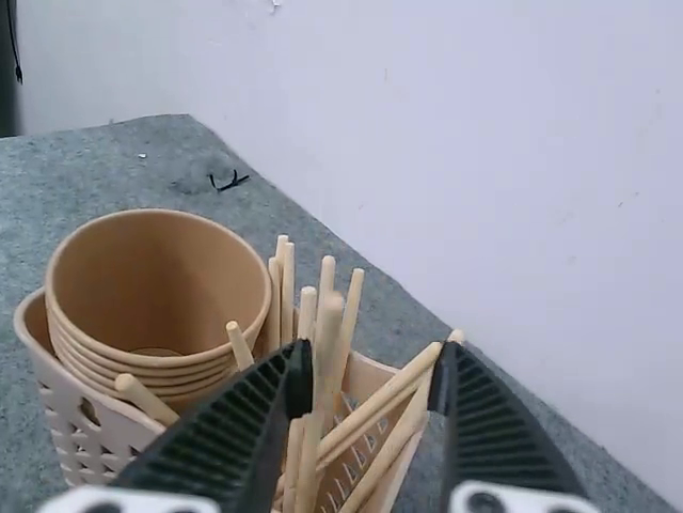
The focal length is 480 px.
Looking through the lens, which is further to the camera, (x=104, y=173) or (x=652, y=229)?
(x=104, y=173)

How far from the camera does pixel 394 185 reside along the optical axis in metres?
0.467

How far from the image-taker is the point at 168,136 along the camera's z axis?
0.557 metres

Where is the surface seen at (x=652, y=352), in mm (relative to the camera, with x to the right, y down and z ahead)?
(222, 70, 356)

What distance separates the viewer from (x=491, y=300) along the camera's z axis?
434mm

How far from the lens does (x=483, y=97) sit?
1.254 ft

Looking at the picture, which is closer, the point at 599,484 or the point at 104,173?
the point at 599,484

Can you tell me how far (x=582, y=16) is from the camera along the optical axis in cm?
32.2

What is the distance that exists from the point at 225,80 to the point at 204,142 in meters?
0.088

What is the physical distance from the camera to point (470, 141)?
401 millimetres

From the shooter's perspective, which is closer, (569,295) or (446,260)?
(569,295)

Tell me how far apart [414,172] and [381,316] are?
137 millimetres

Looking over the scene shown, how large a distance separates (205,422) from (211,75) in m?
0.597

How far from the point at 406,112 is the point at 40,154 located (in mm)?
358

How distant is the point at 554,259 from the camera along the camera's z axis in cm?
38.4

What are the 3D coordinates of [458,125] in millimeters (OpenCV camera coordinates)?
(90, -111, 404)

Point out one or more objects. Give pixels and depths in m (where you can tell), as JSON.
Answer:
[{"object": "wooden chopsticks", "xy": [324, 310]}, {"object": "paper cups", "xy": [154, 289], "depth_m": 0.230}]

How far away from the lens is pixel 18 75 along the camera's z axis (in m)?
1.064
